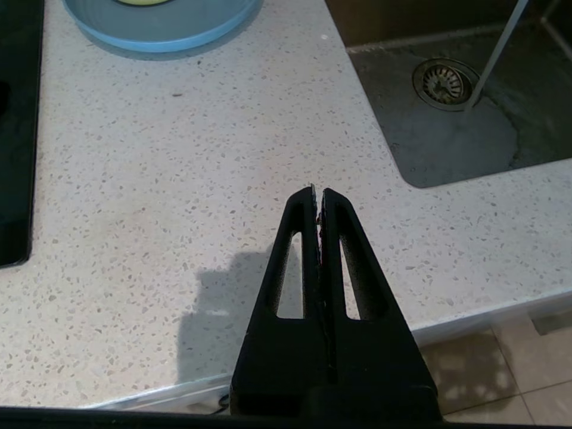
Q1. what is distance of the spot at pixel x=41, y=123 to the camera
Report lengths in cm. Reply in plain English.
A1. From the viewpoint of this photo, the spot at pixel x=41, y=123 is 32.5 centimetres away.

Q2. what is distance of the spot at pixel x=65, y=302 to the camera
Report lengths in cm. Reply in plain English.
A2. From the viewpoint of this photo, the spot at pixel x=65, y=302 is 26.2 centimetres away.

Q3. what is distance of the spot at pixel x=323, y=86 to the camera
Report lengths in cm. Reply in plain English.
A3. From the viewpoint of this photo, the spot at pixel x=323, y=86 is 35.9 centimetres away.

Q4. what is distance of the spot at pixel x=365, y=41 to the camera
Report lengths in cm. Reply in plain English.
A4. From the viewpoint of this photo, the spot at pixel x=365, y=41 is 67.7 centimetres away.

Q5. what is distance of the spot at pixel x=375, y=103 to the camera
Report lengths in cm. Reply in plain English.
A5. From the viewpoint of this photo, the spot at pixel x=375, y=103 is 65.3 centimetres away.

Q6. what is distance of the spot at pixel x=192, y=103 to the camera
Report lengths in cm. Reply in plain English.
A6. From the viewpoint of this photo, the spot at pixel x=192, y=103 is 34.1 centimetres away.

